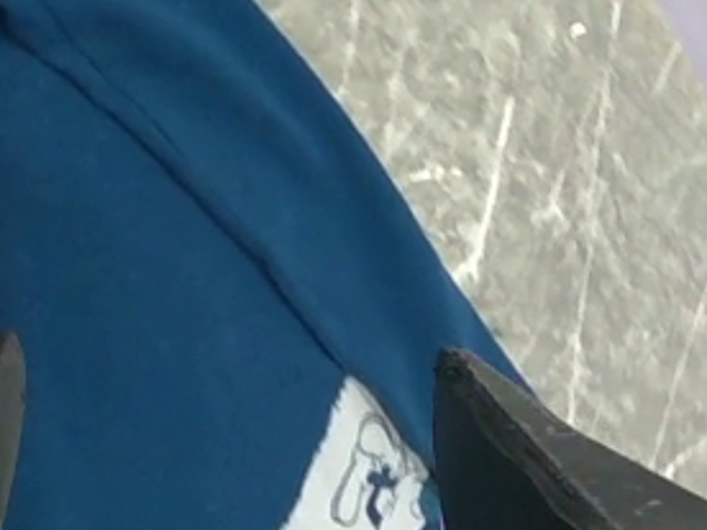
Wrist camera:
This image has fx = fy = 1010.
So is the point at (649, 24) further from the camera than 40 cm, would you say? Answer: Yes
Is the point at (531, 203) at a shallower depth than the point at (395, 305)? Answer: No
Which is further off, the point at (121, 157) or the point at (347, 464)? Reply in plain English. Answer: The point at (347, 464).
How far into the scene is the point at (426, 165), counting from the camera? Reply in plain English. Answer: Depth: 47.0 cm.
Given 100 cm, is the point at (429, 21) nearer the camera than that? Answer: Yes
